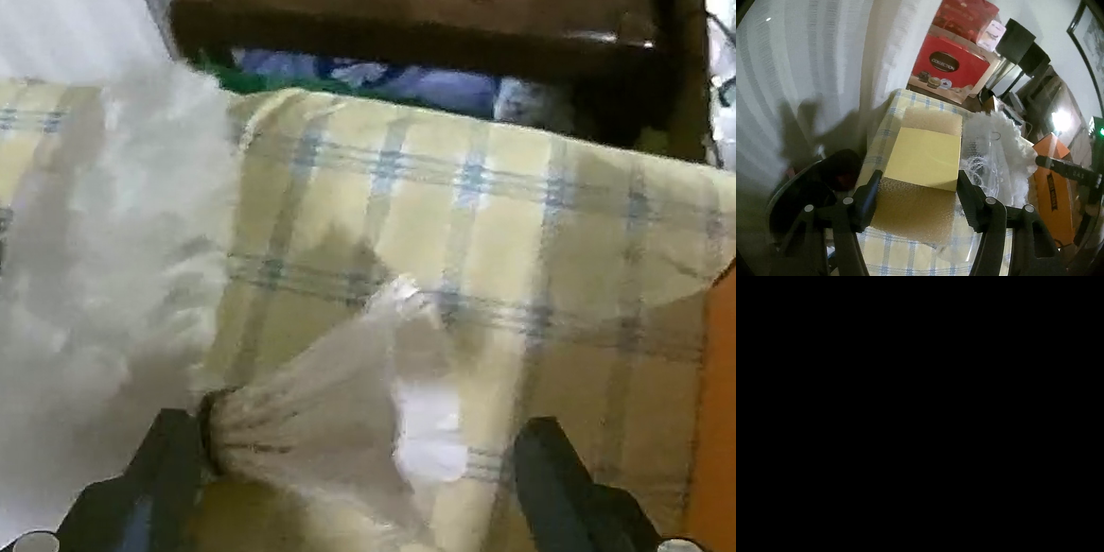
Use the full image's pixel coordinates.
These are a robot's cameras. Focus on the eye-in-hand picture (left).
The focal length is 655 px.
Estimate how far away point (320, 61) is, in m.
0.600
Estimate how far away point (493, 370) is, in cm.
19.1
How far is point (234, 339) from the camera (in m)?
0.204
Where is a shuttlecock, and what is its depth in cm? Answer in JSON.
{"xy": [310, 419], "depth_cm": 14.4}
